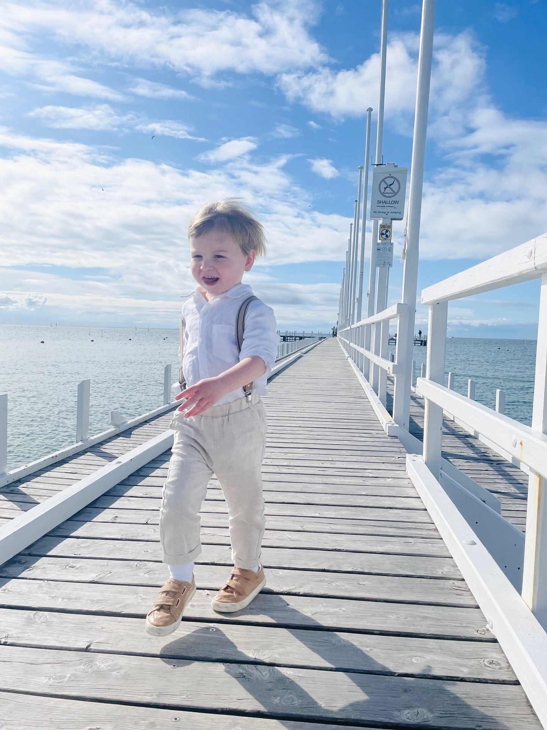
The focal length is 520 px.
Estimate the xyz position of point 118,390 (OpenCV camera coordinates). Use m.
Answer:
(-7.82, 1.30, 26.12)

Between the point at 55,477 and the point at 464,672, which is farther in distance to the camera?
the point at 55,477

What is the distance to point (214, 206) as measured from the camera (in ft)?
6.16

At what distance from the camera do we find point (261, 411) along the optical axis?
192cm

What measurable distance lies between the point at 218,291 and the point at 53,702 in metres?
1.32

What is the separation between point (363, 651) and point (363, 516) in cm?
126

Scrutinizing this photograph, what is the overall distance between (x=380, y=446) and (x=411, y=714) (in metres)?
3.38

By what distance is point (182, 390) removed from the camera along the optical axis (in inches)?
69.6

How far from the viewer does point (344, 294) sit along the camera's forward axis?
47.1m

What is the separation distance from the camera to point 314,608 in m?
1.88

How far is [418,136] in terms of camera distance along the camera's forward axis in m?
5.95

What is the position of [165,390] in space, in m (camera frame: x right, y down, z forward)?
(-2.33, 0.55, 11.16)

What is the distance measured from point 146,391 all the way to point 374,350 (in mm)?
20437

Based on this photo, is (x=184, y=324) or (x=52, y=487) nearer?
(x=184, y=324)

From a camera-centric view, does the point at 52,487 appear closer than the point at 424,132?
Yes

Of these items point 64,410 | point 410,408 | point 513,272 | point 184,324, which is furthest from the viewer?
point 64,410

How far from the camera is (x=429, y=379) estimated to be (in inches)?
116

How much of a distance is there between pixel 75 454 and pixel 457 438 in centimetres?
512

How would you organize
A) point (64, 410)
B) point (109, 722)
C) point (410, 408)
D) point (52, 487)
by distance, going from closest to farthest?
point (109, 722) < point (52, 487) < point (410, 408) < point (64, 410)

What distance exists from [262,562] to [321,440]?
2707 mm

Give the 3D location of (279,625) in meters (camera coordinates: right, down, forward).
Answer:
(0.02, 0.88, 1.76)

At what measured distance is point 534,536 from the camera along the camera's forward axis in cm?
153

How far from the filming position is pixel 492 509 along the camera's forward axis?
170 inches
